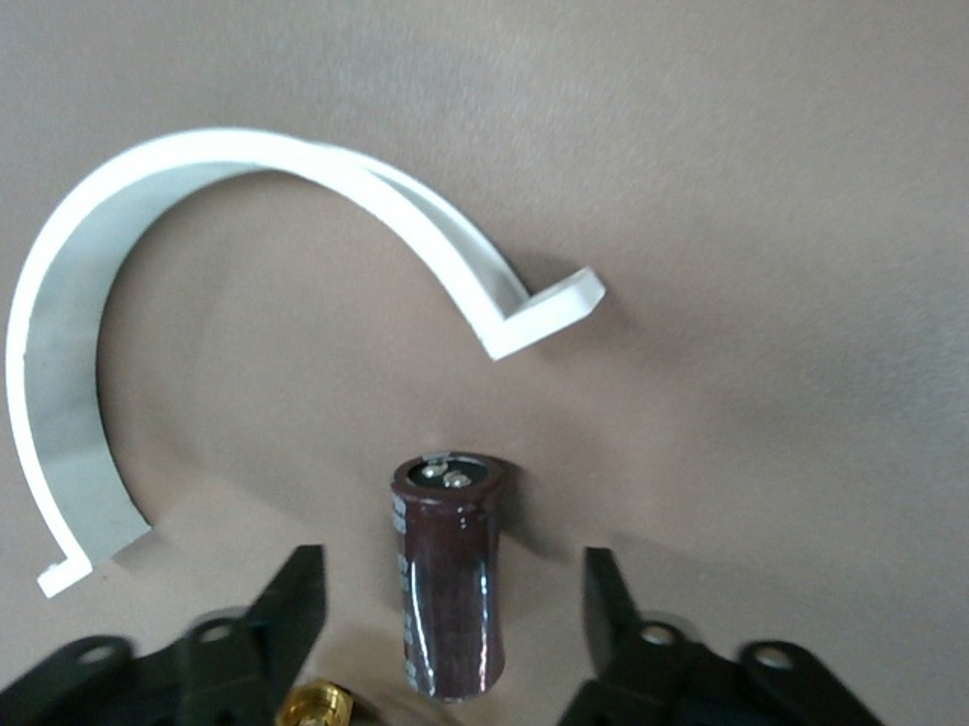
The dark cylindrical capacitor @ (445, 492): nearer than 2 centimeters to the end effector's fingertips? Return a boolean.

False

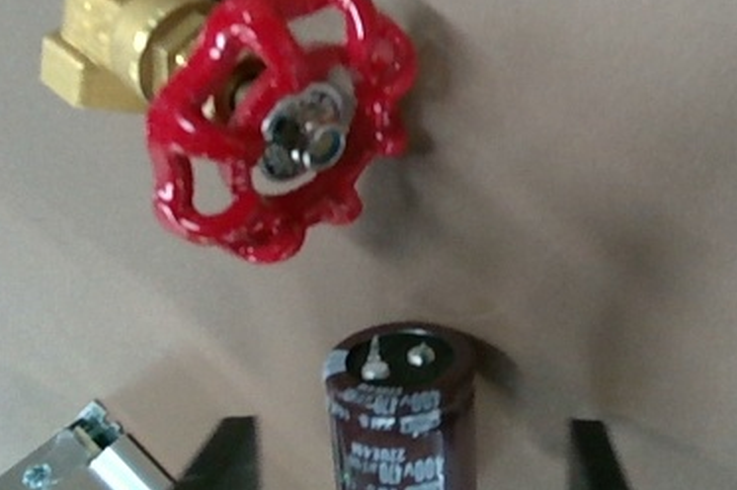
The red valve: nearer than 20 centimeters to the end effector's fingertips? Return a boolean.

True

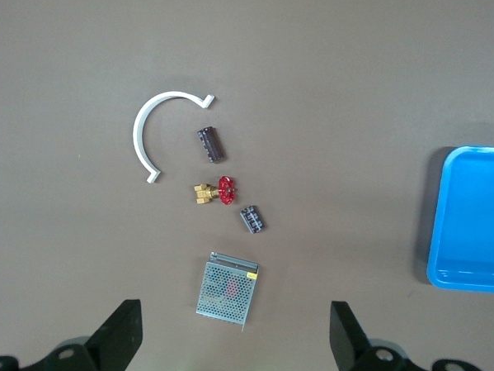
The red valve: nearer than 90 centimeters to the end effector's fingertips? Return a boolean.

True

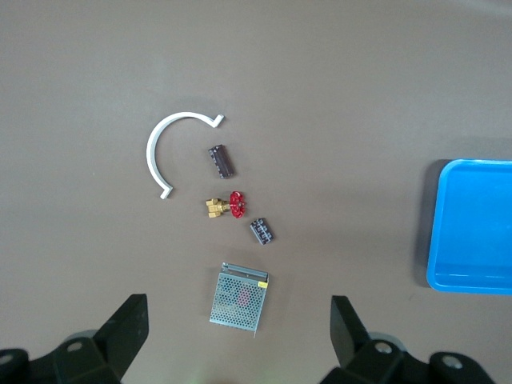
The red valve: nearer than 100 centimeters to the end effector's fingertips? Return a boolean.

True

